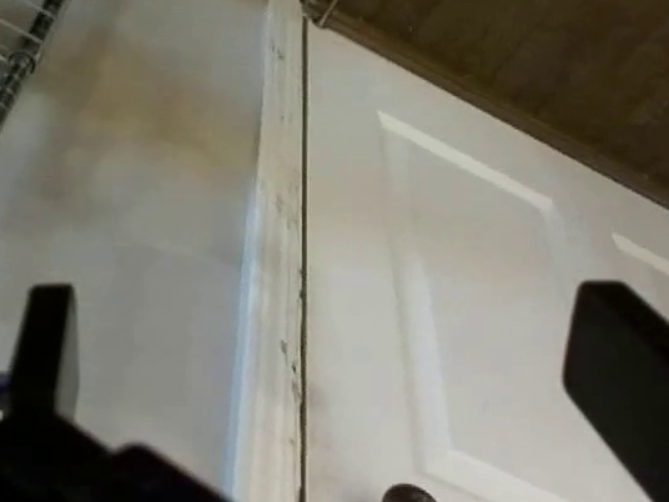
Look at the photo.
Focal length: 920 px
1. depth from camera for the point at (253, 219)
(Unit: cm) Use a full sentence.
Relative to the camera, the point at (253, 219) sits at a depth of 93.2 cm.
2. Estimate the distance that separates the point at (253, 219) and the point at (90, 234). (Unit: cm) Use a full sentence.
distance from the point at (253, 219) to the point at (90, 234) is roughly 20.8 cm
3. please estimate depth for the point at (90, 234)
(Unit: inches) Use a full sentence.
The camera is separated from the point at (90, 234) by 30.3 in.
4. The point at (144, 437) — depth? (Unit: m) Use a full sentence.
Relative to the camera, the point at (144, 437) sits at a depth of 0.658 m.
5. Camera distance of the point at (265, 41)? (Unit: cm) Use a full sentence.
Along the camera's viewing axis, the point at (265, 41) is 123.9 cm out.
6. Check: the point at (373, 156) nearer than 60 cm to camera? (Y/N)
N
